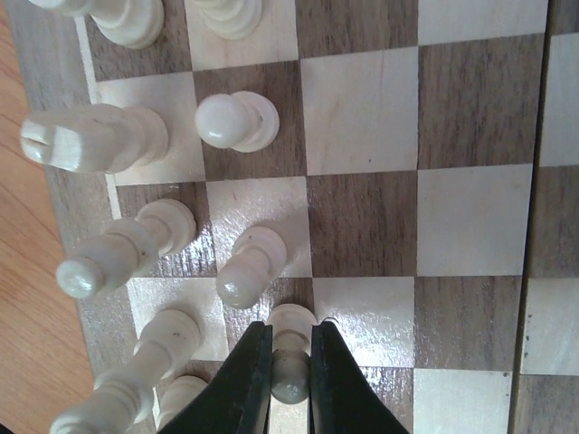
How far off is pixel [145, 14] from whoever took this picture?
88 mm
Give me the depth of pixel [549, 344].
100 mm
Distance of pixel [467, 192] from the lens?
93 mm
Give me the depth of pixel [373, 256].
102 mm
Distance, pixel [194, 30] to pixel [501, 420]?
146 mm
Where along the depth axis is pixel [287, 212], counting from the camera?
103 mm
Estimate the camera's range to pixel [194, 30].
94 mm
